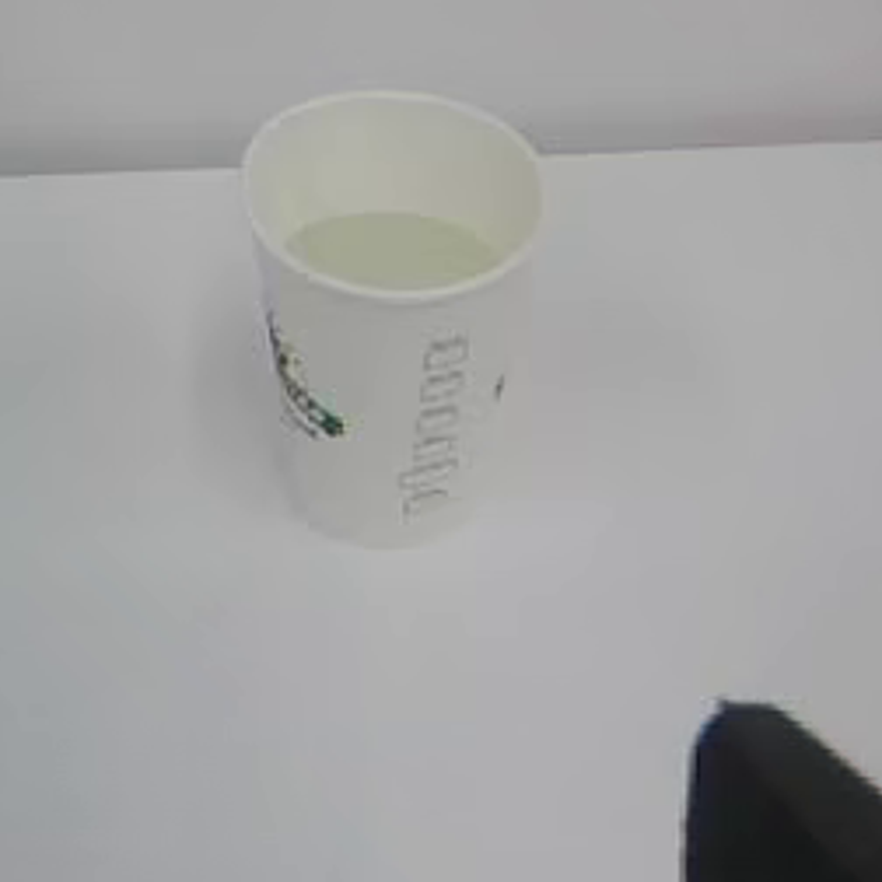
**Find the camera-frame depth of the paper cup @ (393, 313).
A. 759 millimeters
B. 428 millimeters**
B

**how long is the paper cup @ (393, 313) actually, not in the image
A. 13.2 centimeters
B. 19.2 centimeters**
A

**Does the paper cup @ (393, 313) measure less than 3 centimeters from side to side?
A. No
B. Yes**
A

